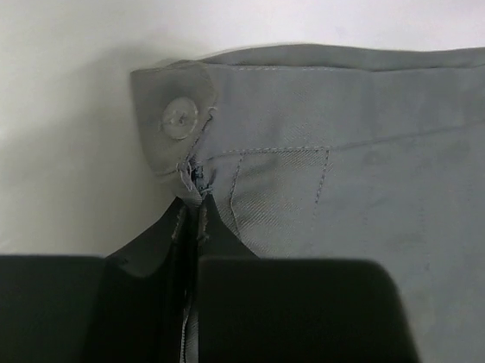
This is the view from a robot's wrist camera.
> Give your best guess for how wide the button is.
0.014 m
